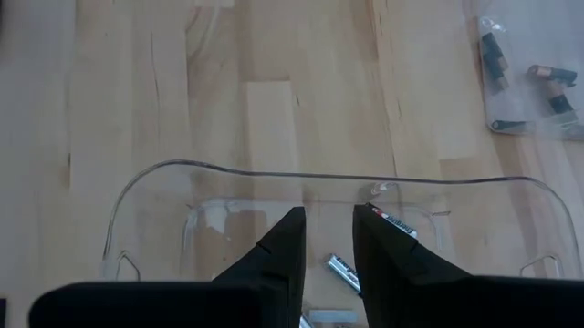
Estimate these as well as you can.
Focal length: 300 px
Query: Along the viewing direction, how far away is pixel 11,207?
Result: about 9 in
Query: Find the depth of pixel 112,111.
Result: about 10 in
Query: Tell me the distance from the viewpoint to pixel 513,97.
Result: about 12 in
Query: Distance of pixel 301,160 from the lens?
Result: about 10 in
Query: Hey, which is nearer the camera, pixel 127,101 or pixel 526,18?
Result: pixel 127,101
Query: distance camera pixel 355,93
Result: about 11 in
